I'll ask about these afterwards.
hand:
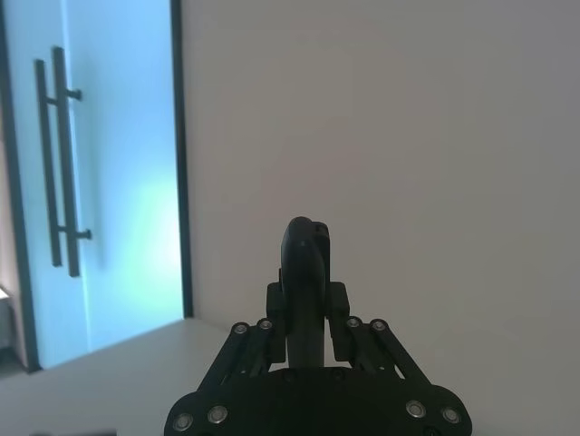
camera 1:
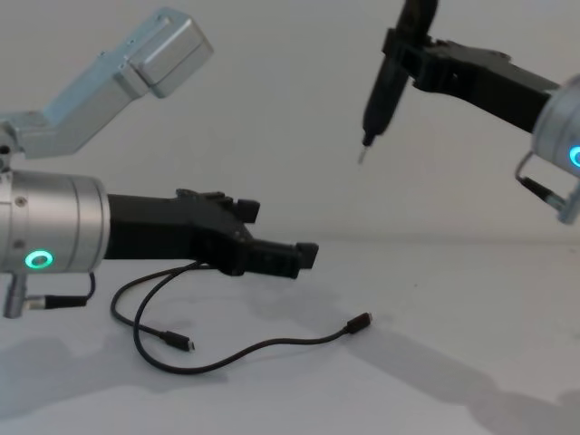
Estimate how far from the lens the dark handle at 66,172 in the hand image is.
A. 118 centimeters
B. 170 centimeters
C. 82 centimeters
B
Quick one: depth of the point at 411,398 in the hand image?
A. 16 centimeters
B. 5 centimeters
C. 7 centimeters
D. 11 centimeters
D
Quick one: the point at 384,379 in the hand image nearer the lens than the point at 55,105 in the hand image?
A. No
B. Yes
B
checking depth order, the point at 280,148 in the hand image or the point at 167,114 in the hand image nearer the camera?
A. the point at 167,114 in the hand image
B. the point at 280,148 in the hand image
B
